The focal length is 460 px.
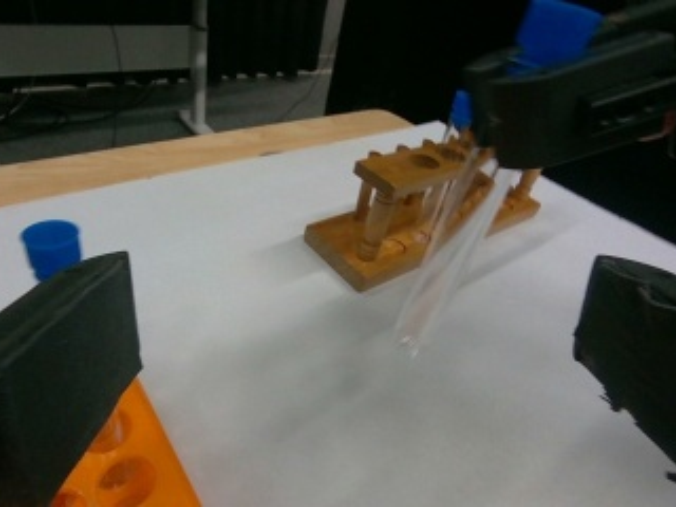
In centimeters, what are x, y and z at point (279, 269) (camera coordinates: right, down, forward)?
(-4.2, 1.1, 32.4)

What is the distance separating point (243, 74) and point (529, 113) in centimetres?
254.4

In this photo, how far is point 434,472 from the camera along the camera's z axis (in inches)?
9.02

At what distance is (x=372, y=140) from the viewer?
1.766 ft

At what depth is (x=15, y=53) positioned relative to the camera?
135.2 cm

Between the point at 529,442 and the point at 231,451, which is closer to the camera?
the point at 231,451

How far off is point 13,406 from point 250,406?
19.2cm

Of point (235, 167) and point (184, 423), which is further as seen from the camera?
point (235, 167)

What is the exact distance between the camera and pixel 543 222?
459 millimetres

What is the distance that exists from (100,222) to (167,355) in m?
0.135

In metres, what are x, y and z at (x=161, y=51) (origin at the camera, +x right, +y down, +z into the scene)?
(-0.646, -0.738, 1.637)

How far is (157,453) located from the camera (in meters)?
0.158

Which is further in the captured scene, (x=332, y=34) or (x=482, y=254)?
(x=332, y=34)

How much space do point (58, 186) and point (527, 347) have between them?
393mm

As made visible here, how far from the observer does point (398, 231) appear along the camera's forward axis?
36.6cm

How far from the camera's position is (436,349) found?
294 mm

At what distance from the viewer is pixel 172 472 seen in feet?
0.510
